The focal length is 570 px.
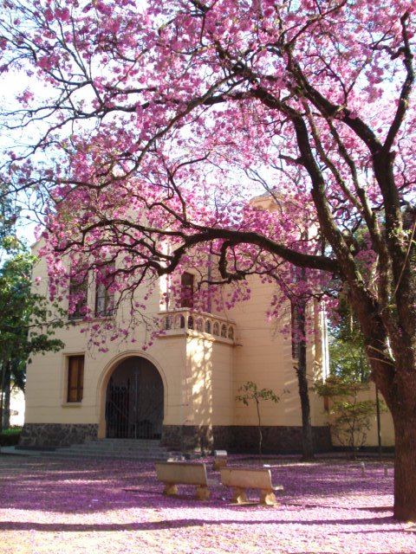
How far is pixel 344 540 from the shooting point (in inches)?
231

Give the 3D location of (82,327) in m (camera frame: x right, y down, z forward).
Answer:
(-4.25, 1.72, 19.38)

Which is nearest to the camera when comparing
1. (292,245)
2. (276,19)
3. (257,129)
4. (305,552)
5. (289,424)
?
(305,552)

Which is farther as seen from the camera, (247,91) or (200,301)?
(200,301)

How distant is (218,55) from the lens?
8.58 meters

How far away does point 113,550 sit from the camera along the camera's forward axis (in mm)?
5273

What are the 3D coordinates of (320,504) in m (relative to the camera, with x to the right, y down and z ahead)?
(1.67, 3.38, 8.49)

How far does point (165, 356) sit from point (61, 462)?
4151 mm

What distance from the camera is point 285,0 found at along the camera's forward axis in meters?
8.27

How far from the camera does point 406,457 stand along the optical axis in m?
7.02

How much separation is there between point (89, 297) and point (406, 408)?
1407cm

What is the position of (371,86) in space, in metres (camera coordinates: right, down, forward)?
(2.56, -2.98, 8.95)

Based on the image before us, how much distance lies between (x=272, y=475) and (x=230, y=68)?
8.24 metres

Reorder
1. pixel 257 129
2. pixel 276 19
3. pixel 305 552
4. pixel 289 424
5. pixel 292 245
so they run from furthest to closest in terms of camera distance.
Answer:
1. pixel 289 424
2. pixel 292 245
3. pixel 257 129
4. pixel 276 19
5. pixel 305 552

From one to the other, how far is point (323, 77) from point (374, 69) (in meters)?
1.34

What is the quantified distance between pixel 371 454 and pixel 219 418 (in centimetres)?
522

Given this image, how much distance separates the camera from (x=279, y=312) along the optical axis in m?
18.2

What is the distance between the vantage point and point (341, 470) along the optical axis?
1360 centimetres

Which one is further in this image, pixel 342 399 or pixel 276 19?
pixel 342 399

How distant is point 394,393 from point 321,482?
464 centimetres

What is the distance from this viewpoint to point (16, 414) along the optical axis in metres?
46.7

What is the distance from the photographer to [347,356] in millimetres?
25562

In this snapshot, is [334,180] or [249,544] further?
[334,180]
